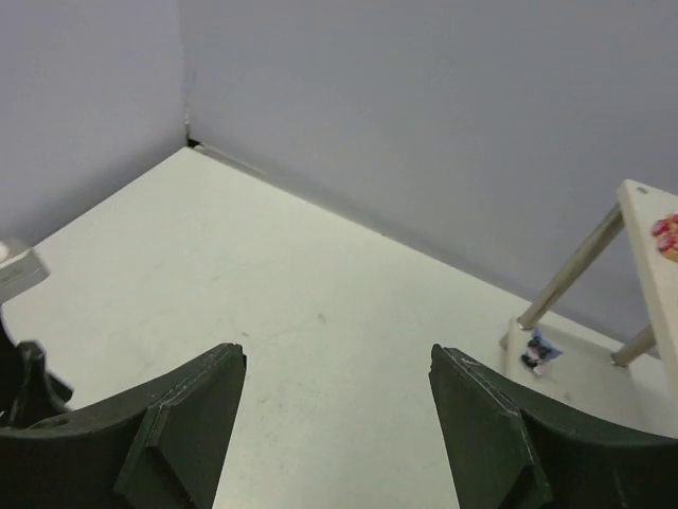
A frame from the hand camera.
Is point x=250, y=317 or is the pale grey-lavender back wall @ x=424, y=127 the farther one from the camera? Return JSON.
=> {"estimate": "pale grey-lavender back wall @ x=424, y=127"}
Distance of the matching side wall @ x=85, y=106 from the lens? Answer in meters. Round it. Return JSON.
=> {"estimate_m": 0.75}
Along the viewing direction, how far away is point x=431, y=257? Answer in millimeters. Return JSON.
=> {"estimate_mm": 862}
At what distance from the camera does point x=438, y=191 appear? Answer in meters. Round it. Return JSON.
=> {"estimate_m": 0.83}
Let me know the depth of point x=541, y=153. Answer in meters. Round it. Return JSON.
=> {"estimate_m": 0.69}
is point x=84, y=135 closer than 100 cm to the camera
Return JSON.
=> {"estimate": true}
